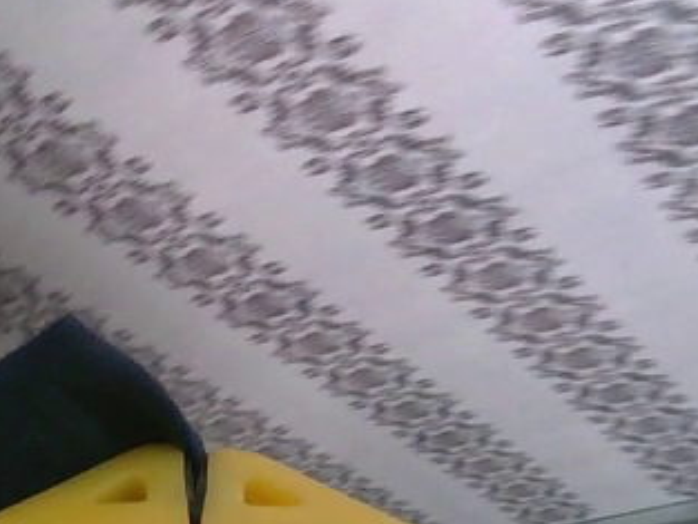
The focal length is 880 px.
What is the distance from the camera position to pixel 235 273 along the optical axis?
0.548 metres

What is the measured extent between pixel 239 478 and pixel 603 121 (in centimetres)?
40.4

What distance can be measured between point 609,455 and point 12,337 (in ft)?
1.584

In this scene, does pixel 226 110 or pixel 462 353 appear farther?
pixel 462 353

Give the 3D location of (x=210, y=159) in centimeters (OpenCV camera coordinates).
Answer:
(-7.4, -5.4, 46.2)

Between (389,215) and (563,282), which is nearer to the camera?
(389,215)

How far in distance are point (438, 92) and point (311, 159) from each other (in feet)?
0.252

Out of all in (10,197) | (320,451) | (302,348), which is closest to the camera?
(10,197)

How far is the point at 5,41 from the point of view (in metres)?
0.386

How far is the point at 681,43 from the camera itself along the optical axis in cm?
41.6

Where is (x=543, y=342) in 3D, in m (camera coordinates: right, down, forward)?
(0.126, 0.052, 0.626)

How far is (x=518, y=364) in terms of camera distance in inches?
25.54

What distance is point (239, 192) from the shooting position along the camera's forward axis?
485mm

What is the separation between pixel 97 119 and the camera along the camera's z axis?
1.415 feet

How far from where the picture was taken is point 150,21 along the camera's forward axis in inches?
15.09

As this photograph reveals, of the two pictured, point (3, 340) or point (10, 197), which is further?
point (3, 340)

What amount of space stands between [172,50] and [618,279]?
1.033ft

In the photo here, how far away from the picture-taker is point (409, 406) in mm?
697

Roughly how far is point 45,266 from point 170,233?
0.088m

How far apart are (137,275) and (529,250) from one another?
23.7 cm

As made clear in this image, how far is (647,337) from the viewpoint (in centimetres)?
62.3

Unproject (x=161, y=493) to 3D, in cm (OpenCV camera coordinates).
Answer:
(-1.7, 2.1, 8.0)

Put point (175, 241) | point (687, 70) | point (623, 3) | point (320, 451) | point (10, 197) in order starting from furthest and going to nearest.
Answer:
point (320, 451), point (175, 241), point (10, 197), point (687, 70), point (623, 3)
